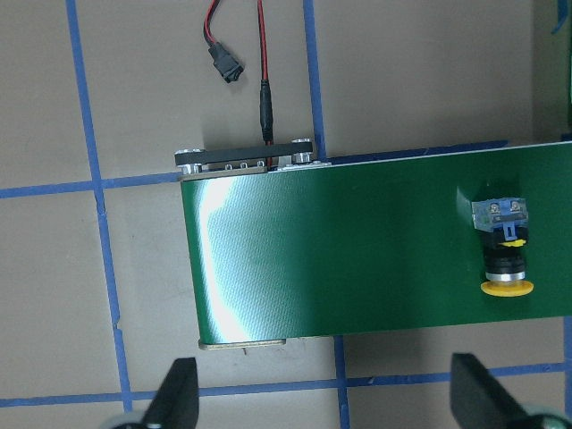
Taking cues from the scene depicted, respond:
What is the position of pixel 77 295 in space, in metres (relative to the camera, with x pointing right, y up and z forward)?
(-0.231, -0.087, 0.454)

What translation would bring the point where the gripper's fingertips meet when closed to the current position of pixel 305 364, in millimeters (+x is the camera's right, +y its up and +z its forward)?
(6, -103, 289)

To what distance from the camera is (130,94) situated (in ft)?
1.40

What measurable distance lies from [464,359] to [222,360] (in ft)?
1.18

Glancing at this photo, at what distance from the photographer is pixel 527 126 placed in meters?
0.41

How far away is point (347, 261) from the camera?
361mm

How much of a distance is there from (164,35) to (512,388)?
51.6cm

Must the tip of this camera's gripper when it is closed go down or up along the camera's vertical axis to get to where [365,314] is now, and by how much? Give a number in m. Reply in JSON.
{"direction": "down", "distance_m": 0.029}

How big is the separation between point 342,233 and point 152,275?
0.716ft

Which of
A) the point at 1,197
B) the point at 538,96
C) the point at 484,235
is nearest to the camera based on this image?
the point at 484,235

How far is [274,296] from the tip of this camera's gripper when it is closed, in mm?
209

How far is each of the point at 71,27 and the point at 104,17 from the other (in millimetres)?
35

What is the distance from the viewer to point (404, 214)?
0.35 m

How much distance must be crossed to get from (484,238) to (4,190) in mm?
481

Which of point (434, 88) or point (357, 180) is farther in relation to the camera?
point (434, 88)

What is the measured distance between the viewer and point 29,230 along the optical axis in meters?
0.45

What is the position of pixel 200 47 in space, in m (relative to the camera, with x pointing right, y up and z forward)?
(-0.088, 0.170, 0.417)

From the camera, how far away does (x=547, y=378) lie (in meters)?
0.44

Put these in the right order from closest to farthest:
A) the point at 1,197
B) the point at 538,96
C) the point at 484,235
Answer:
the point at 484,235 < the point at 538,96 < the point at 1,197

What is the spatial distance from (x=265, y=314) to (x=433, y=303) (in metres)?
0.15

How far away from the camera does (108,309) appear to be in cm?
45.4

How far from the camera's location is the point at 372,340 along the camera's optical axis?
0.44 metres

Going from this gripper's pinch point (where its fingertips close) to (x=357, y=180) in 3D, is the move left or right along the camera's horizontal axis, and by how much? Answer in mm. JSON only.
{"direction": "right", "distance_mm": 47}

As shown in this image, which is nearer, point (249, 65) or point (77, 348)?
point (249, 65)

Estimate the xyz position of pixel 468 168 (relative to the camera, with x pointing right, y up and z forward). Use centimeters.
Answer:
(15.1, 4.0, 34.8)

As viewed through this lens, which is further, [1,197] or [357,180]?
[1,197]

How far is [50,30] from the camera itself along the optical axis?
1.389 ft
